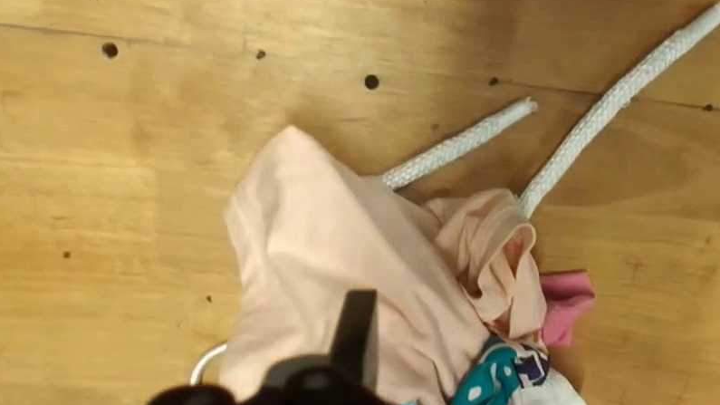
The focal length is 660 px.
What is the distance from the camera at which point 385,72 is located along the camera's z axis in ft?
1.39

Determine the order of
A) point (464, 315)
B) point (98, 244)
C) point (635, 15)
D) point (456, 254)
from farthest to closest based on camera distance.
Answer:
1. point (98, 244)
2. point (635, 15)
3. point (456, 254)
4. point (464, 315)

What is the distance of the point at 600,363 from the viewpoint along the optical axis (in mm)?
452

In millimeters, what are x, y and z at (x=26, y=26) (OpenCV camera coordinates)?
(-198, -105, 426)

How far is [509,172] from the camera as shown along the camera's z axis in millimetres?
432

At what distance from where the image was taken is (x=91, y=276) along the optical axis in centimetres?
45.3

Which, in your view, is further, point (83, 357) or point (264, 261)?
point (83, 357)

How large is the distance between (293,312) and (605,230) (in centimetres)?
21.7

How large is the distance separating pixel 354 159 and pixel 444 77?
0.08 m

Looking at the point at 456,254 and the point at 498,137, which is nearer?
the point at 456,254

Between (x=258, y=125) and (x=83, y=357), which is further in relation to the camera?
(x=83, y=357)

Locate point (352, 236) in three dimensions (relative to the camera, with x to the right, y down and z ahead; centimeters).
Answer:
(-0.3, 1.9, 35.8)

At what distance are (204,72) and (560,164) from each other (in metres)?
0.23

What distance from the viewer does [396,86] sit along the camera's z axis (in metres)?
0.42

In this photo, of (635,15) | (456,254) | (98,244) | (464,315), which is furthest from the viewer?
(98,244)

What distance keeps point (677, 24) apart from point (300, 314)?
0.979ft

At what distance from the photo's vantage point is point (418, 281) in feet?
1.15

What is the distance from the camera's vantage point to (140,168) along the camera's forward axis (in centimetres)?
43.9

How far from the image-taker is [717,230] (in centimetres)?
43.3

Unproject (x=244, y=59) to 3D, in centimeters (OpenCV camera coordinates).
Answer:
(-7.0, -8.9, 42.5)

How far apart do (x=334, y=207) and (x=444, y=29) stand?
5.59 inches

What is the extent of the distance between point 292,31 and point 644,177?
248mm

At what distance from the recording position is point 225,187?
440 mm
